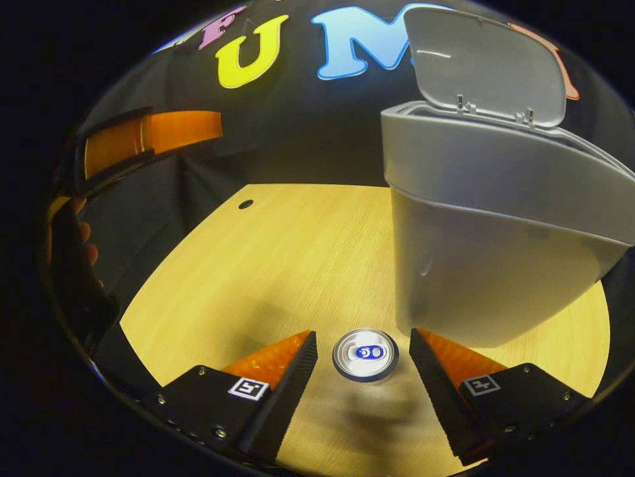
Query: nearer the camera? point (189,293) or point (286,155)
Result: point (189,293)
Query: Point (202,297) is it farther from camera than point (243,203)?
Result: no
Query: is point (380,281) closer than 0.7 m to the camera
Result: yes
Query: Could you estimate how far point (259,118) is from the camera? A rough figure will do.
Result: around 0.56 m
